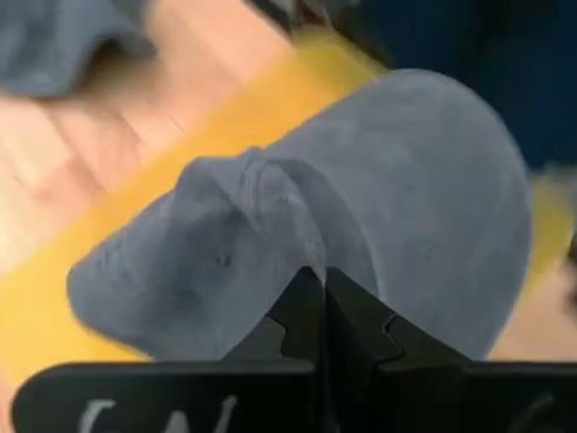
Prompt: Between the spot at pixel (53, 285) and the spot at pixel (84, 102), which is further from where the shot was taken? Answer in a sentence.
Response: From the camera's viewpoint, the farther of the spot at pixel (84, 102) and the spot at pixel (53, 285) is the spot at pixel (84, 102).

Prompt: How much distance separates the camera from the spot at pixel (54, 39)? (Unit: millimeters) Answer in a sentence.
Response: The distance from the camera to the spot at pixel (54, 39) is 332 millimeters.

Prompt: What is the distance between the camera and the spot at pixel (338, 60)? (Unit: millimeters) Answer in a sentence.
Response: Seen from the camera, the spot at pixel (338, 60) lies at a depth of 323 millimeters.

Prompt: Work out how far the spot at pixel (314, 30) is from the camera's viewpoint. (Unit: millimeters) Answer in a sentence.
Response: From the look of it, the spot at pixel (314, 30) is 310 millimeters from the camera.

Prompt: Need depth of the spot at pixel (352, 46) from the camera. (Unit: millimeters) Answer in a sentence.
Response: The spot at pixel (352, 46) lies at roughly 296 millimeters from the camera.

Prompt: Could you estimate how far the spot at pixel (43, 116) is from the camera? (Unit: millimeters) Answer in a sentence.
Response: Measured from the camera, the spot at pixel (43, 116) is 338 millimeters away.

